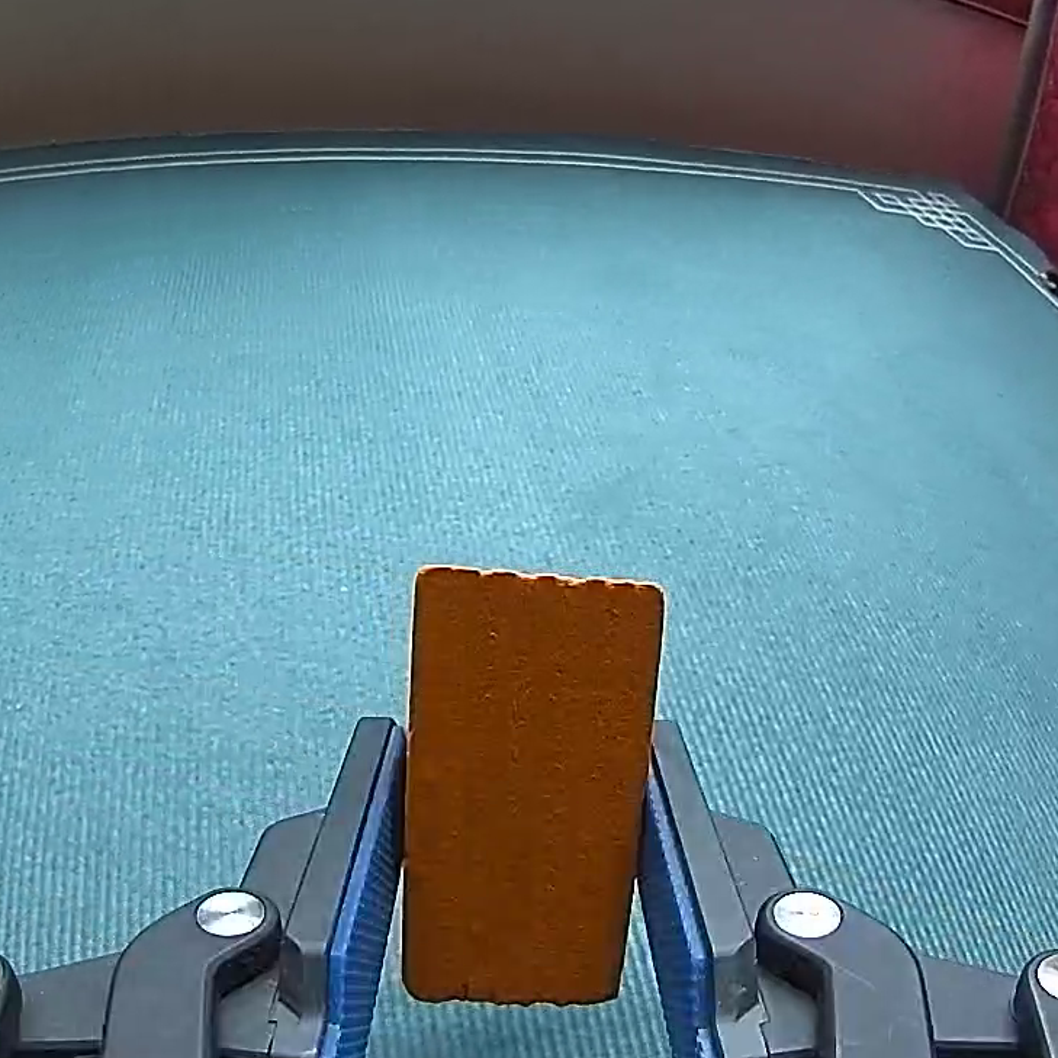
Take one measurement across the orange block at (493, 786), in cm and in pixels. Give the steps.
Actual size ≈ 2.9 cm
Edges: (405, 781), (642, 795)
Size in the image = √((642 - 405)² + (795 - 781)²) = 237 px
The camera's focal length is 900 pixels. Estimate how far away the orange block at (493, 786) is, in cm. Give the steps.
Distance from the camera = focal length × actual size / size in the image = 900 × 2.9 / 237 = 11.0 cm
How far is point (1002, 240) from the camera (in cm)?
46.2
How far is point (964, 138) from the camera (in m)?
0.54
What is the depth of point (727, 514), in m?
0.25
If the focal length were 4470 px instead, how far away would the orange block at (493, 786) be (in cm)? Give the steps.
Distance from the camera = focal length × actual size / size in the image = 4470 × 2.9 / 237 = 54.7 cm
